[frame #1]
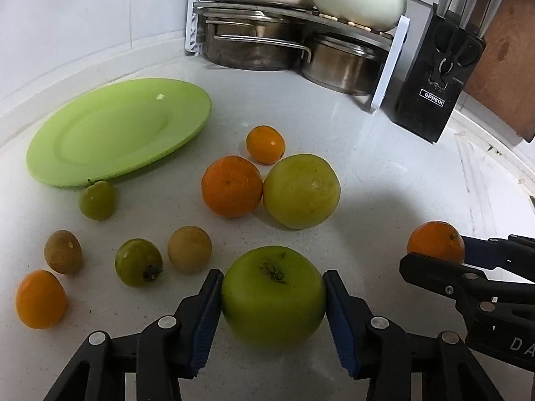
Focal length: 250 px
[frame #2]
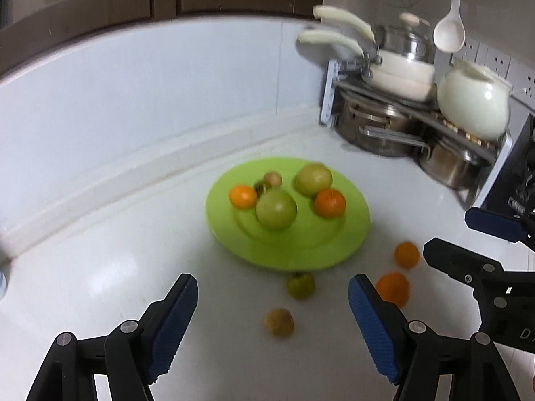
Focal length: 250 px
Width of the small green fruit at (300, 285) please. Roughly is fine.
I'd estimate 3 cm.
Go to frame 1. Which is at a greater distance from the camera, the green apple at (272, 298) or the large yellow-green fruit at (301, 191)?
The large yellow-green fruit.
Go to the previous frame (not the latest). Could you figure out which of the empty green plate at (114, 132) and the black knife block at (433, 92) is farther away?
My answer is the black knife block.
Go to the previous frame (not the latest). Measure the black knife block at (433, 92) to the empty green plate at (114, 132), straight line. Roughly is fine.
I'd say 43 cm.
